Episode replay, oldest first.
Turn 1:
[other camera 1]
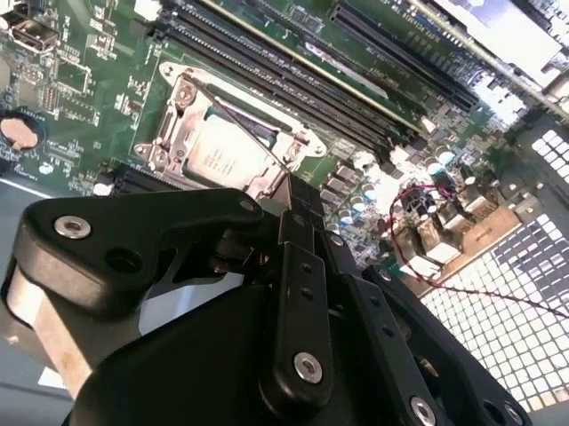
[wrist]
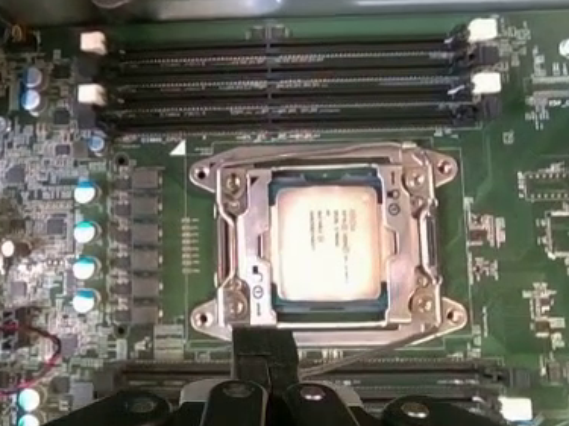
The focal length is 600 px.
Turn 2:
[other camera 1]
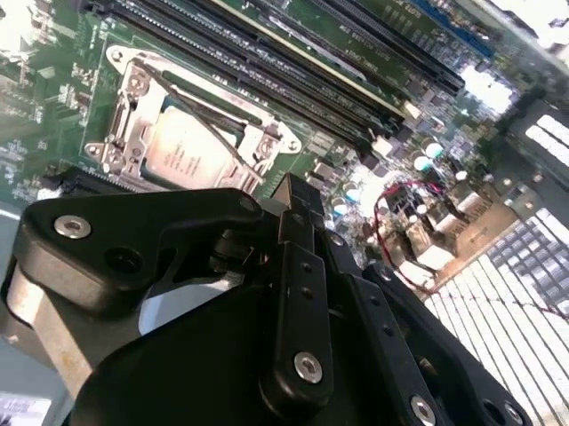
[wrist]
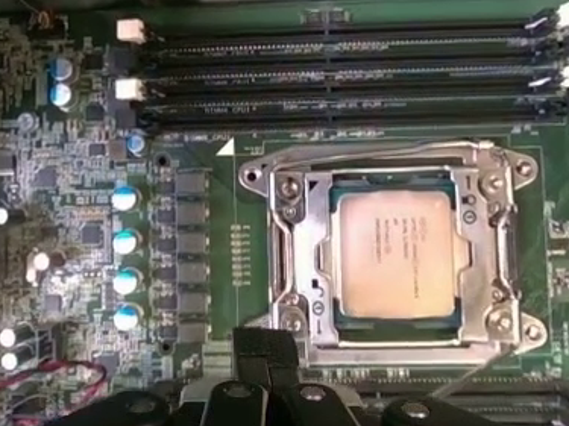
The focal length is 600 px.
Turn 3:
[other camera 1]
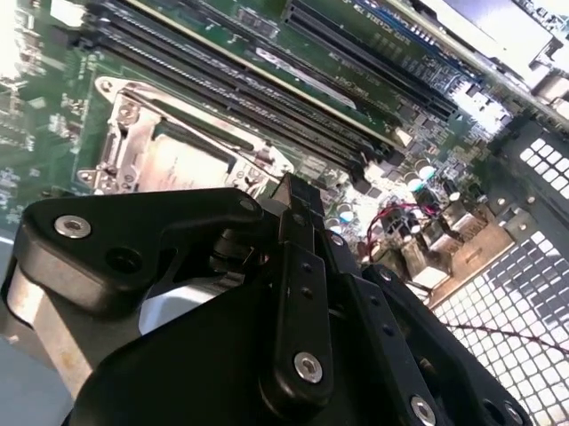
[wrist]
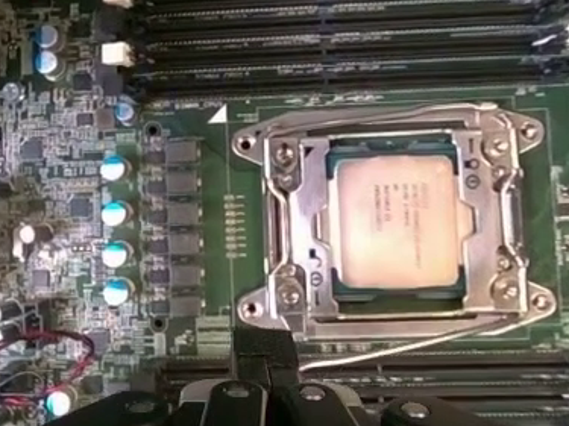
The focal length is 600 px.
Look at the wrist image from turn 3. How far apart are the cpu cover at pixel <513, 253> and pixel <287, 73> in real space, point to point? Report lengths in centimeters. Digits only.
9.4

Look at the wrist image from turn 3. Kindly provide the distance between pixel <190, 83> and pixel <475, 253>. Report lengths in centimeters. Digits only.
10.8

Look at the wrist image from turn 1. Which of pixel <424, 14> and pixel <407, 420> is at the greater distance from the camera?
pixel <424, 14>

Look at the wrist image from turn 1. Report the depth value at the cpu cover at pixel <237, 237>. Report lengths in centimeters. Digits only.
22.7

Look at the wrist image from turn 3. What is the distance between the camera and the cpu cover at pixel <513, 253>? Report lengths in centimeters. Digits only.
20.2

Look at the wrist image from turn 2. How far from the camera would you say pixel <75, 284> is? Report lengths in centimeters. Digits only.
21.0

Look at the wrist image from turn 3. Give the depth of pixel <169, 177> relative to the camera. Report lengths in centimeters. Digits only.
19.7

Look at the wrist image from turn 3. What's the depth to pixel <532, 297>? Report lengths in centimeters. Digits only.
20.7

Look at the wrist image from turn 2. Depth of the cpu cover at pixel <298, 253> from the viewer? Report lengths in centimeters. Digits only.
20.8

